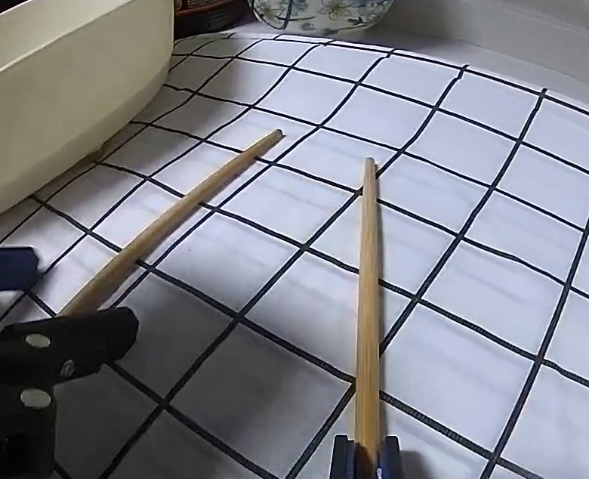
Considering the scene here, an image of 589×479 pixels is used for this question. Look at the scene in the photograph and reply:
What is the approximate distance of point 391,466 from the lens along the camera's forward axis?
9.3 centimetres

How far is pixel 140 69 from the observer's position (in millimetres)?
245

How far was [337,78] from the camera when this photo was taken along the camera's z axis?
264mm

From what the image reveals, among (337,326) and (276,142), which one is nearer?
(337,326)

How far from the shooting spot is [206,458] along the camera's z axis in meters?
0.122

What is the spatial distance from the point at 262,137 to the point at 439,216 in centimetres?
9.9

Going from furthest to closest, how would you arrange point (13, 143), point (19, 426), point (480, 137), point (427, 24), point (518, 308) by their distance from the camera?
point (427, 24)
point (480, 137)
point (13, 143)
point (518, 308)
point (19, 426)

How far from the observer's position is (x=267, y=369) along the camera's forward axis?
0.465 feet

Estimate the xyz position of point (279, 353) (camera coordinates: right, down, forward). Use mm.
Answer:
(-5, 36, 146)

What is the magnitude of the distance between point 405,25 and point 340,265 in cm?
28.9

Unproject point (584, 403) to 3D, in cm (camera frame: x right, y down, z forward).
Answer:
(9.2, 4.9, 12.0)

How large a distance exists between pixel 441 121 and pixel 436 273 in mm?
103

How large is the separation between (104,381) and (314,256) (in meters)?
0.088

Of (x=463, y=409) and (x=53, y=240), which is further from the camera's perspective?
(x=53, y=240)

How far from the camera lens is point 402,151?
0.222 m

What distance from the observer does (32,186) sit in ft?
0.712

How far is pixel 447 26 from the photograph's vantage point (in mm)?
350

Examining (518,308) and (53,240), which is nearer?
(518,308)

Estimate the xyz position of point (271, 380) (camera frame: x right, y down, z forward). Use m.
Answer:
(-0.008, 0.043, 0.139)

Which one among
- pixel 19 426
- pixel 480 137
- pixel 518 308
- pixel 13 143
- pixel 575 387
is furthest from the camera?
pixel 480 137

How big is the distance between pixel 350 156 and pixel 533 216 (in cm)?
8.9

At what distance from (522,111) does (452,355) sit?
15.3 cm

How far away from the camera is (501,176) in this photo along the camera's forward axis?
8.03 inches
